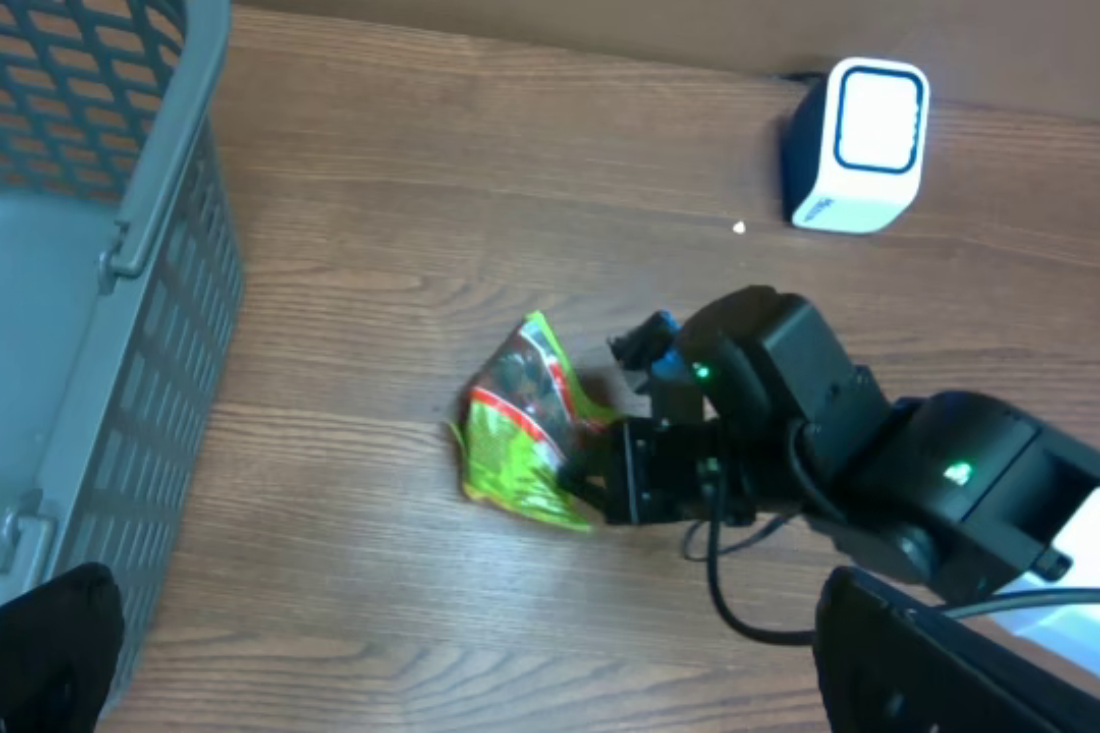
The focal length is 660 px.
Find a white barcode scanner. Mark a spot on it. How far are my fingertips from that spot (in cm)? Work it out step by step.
Where the fingertips would meet: pixel (454, 602), depth: about 9.5 cm
White barcode scanner: pixel (856, 133), depth: about 54.5 cm
Ahead = object depth - fingertip depth = 54.5 - 9.5 = 45.0 cm
Right of the fingertips: about 33.0 cm
Down from the fingertips: about -22.9 cm
Straight-line distance = sqrt(ahead^2 + right^2 + down^2) = sqrt(45.0^2 + 33.0^2 + (-22.9)^2) = 60.3 cm
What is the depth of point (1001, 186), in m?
0.632
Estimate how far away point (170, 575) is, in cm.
47.4
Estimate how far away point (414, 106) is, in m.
0.601
